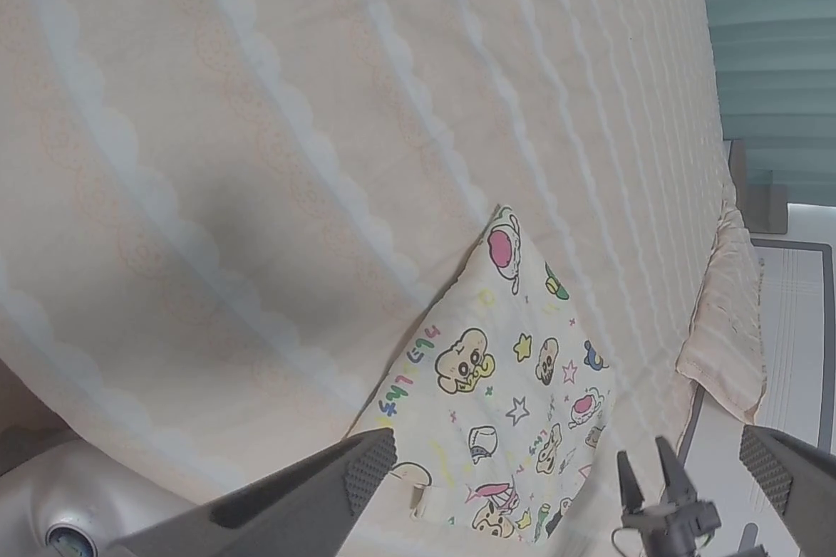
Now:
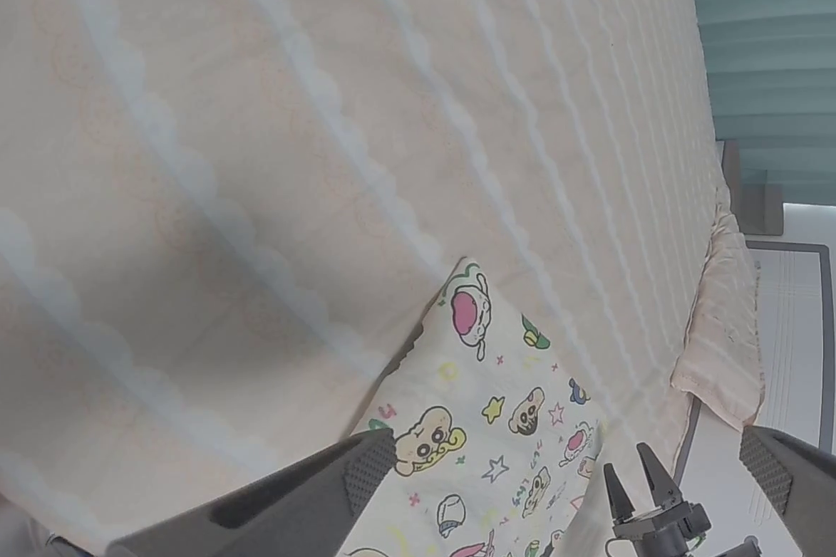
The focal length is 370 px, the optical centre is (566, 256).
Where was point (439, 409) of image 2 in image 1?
[477, 332]
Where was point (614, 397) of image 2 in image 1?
[625, 370]
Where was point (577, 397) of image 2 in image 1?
[593, 362]
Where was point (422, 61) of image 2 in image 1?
[477, 38]
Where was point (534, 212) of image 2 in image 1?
[563, 181]
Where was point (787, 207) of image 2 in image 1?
[791, 207]
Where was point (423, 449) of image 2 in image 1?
[463, 367]
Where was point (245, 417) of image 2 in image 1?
[312, 328]
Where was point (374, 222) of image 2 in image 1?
[435, 169]
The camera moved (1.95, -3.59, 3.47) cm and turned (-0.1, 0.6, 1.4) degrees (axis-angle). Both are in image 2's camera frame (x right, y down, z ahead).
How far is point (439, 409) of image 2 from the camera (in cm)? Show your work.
In image 1: (477, 332)
Lens distortion: too large to triangulate
Estimated depth ≈ 20.7 cm
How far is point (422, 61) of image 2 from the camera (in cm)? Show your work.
In image 1: (477, 38)
Lens distortion: too large to triangulate
Estimated depth ≈ 21.3 cm
